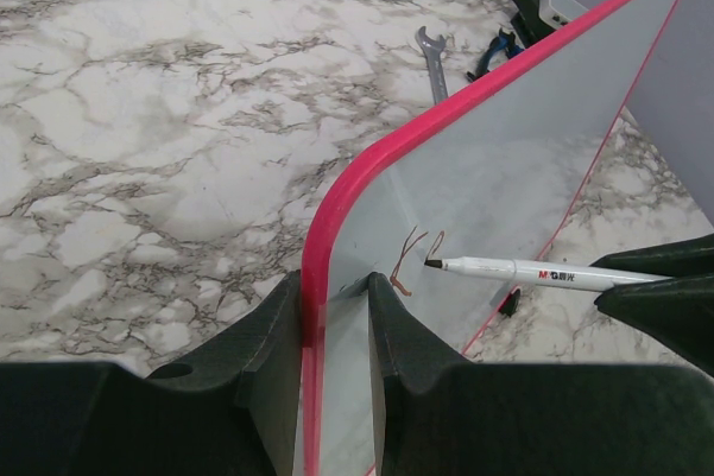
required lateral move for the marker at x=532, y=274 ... Right
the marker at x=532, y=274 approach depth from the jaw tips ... 2.4 centimetres
